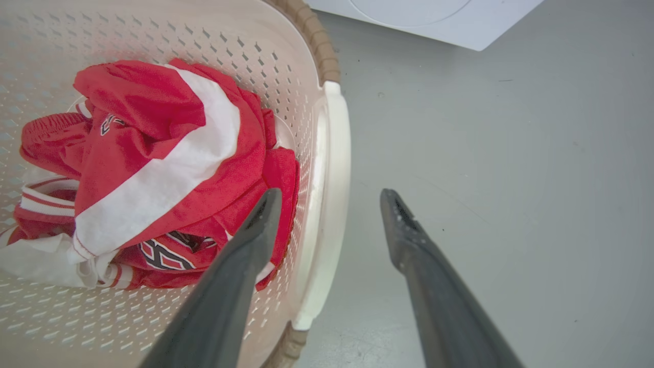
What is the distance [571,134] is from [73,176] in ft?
1.719

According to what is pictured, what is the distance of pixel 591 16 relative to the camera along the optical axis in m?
0.319

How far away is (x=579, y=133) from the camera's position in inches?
11.80

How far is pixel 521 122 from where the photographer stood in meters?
0.298

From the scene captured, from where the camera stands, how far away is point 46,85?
22.1 cm

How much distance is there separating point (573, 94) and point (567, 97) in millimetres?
10

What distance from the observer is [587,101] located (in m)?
0.306

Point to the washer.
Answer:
(418, 15)

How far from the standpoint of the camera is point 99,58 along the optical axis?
216 millimetres

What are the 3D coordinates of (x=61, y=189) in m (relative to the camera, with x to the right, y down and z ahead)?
(-0.223, 0.006, 0.205)

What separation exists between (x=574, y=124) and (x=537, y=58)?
9.4cm

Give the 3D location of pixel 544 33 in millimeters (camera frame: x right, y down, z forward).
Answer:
(284, -193, 311)

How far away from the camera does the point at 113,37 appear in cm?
19.5

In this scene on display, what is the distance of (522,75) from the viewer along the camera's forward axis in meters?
0.304
